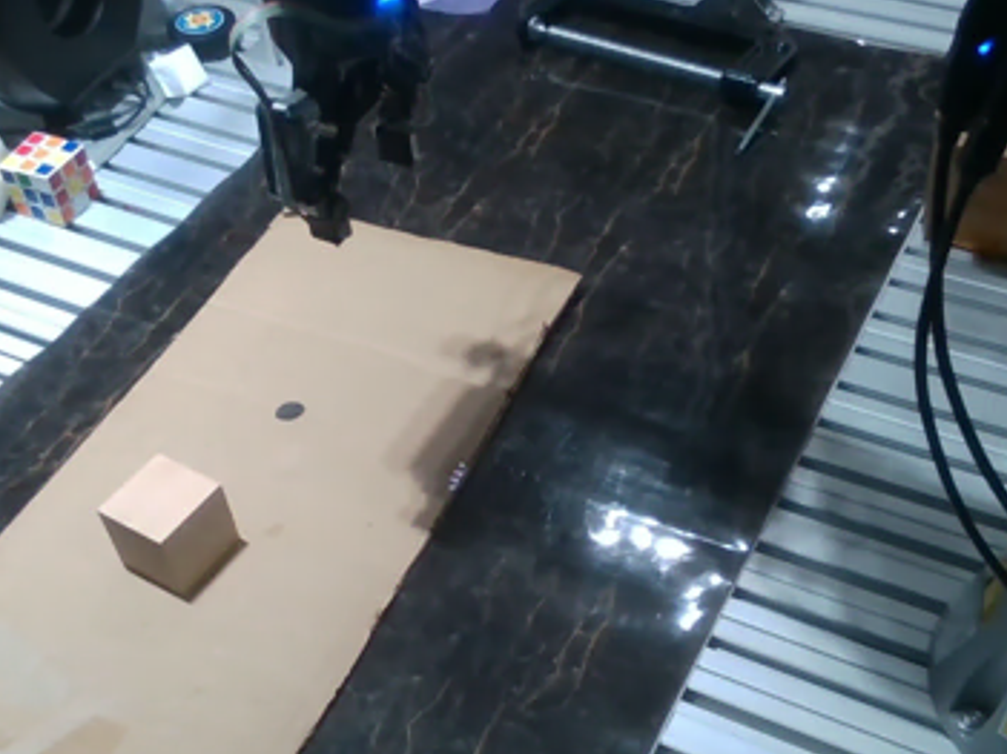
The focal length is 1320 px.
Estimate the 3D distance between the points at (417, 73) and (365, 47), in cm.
10.6
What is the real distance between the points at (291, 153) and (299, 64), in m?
0.049
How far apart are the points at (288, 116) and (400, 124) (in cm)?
13.0
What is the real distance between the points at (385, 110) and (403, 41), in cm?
4.5
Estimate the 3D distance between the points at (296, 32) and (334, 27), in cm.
2.2
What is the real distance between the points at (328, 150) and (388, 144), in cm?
10.1
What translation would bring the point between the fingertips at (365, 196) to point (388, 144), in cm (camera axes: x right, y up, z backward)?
1.2, 3.8, -2.0
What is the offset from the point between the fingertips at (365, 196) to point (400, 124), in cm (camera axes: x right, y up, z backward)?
2.1, 4.6, -0.3
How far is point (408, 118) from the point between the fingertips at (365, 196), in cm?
5.6
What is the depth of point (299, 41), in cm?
71.7
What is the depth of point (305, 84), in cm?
74.0
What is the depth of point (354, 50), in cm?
72.0
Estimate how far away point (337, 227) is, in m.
0.795
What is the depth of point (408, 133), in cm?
83.9
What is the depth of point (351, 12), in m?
0.705
